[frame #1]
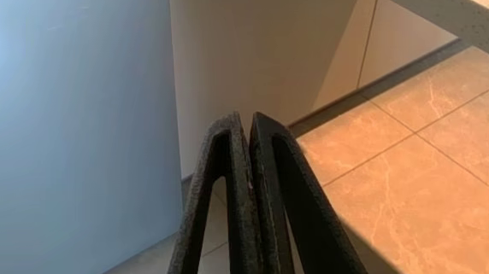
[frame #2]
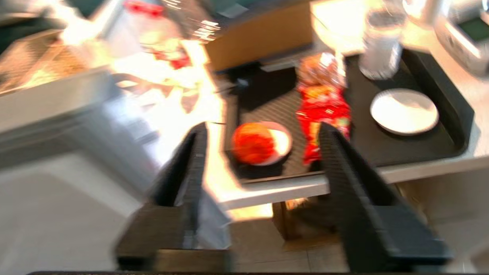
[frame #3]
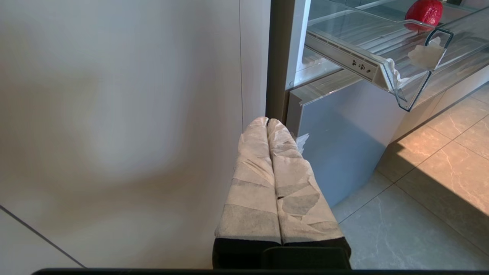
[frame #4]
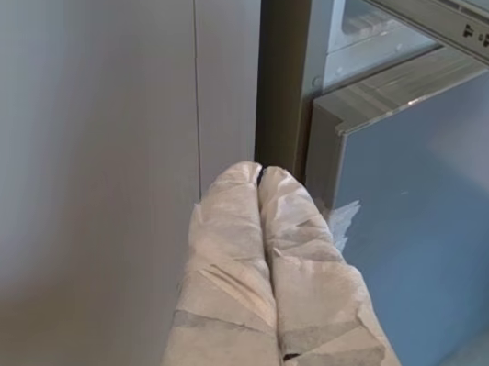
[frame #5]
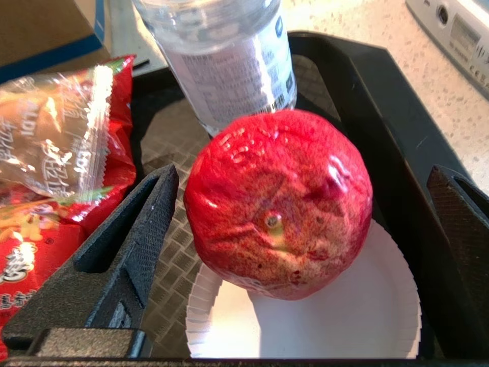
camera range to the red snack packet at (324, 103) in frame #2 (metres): 0.52
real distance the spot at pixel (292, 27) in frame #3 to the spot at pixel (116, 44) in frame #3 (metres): 0.31
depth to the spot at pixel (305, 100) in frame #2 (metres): 0.54
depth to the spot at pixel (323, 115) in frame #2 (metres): 0.51
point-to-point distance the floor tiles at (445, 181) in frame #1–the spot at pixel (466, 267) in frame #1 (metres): 0.26
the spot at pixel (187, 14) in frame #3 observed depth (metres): 0.38
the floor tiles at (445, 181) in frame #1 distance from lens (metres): 1.49
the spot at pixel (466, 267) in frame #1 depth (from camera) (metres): 1.31
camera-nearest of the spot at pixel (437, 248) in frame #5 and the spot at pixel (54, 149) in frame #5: spot at pixel (437, 248) in frame #5
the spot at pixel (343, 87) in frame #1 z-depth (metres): 1.57
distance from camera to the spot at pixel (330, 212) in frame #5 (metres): 0.11
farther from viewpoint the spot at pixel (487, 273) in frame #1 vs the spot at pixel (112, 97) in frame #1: spot at pixel (487, 273) in frame #1
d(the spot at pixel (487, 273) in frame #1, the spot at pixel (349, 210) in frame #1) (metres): 0.33
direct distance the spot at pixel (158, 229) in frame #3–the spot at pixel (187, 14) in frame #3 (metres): 0.55
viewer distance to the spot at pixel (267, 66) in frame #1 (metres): 1.30
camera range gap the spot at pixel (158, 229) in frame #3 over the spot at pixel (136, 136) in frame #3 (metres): 0.22
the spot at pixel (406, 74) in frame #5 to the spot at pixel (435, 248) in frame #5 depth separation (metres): 0.09
